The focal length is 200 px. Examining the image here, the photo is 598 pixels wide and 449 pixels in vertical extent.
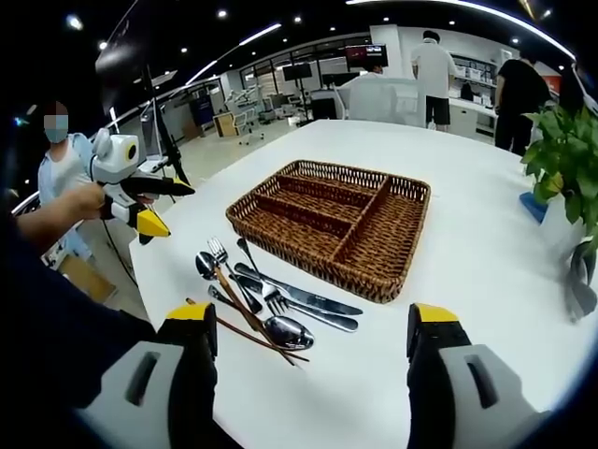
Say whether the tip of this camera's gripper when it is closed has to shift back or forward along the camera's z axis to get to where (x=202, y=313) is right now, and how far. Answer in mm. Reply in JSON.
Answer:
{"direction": "back", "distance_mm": 43}

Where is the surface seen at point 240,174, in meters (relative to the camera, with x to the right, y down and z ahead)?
(-0.244, -0.153, 0.654)

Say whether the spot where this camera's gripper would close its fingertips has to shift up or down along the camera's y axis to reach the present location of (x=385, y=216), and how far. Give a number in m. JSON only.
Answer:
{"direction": "up", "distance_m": 0.058}

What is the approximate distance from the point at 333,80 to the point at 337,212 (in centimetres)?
445.0

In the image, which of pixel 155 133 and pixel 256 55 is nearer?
pixel 155 133

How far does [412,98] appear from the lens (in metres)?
0.786

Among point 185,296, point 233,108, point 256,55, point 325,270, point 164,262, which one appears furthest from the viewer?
point 256,55

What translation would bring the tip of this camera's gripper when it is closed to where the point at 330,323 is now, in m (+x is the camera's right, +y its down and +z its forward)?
(0.015, 0.081, 0.102)

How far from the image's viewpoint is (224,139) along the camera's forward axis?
4.328 meters

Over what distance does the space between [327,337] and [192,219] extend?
0.470 m

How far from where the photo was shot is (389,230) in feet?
1.084

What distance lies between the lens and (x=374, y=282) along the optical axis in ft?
0.705

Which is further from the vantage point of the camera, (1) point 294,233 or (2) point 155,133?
(2) point 155,133

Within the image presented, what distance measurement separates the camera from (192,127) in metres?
5.045

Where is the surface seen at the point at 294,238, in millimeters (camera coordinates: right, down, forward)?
(-28, 37, 360)

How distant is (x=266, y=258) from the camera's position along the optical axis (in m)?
0.338

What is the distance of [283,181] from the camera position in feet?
1.560

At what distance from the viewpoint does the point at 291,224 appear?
1.272 feet

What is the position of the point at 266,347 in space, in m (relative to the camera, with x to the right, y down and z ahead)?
(-0.056, 0.169, 0.213)

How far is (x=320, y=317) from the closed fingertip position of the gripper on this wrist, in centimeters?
13.4

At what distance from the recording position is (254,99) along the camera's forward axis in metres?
4.224

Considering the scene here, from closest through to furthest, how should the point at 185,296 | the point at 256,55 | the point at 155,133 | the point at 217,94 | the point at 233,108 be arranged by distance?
the point at 185,296, the point at 155,133, the point at 233,108, the point at 256,55, the point at 217,94

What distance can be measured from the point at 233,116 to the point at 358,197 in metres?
4.288

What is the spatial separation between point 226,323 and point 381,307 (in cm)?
22.3

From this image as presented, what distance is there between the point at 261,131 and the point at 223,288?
4.468 meters

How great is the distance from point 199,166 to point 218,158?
15.48 inches

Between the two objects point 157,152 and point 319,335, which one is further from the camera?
point 157,152
